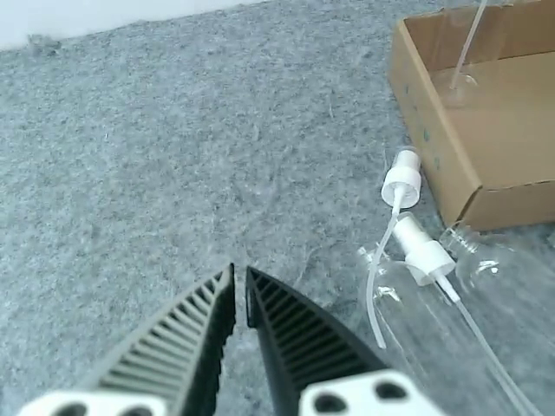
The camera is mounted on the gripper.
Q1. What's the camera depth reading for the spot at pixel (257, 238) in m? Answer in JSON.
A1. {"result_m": 0.267}

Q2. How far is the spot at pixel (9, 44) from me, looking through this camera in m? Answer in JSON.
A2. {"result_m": 0.420}

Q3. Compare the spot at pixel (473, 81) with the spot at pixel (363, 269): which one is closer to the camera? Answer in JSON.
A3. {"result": "spot at pixel (363, 269)"}

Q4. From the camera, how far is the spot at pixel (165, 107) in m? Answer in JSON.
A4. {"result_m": 0.356}

